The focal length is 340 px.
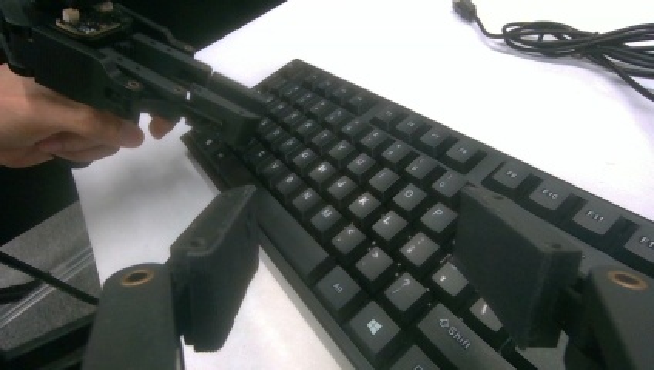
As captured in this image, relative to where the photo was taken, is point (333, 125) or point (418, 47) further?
point (418, 47)

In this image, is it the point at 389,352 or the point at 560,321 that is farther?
the point at 389,352

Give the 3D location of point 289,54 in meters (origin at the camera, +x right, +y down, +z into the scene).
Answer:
(-0.040, -0.141, 0.363)

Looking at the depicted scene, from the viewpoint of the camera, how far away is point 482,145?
0.599 feet

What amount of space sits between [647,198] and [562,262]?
14.6 cm

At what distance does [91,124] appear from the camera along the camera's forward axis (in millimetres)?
201

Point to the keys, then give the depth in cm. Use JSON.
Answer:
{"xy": [384, 179], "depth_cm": 18.3}

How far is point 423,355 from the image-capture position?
0.124 m

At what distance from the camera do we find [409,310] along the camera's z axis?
0.446ft

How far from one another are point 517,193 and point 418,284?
66mm

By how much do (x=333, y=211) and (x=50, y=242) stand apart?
1513 mm

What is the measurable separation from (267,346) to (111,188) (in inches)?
8.24

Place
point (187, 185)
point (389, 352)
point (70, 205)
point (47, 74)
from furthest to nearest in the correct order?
1. point (70, 205)
2. point (187, 185)
3. point (47, 74)
4. point (389, 352)

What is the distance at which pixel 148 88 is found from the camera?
178mm

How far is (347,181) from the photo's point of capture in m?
0.190

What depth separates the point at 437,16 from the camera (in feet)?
1.099

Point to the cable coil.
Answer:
(571, 36)

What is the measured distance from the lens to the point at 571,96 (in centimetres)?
21.8

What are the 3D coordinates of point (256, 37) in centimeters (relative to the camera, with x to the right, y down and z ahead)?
(-8.7, -18.4, 41.7)
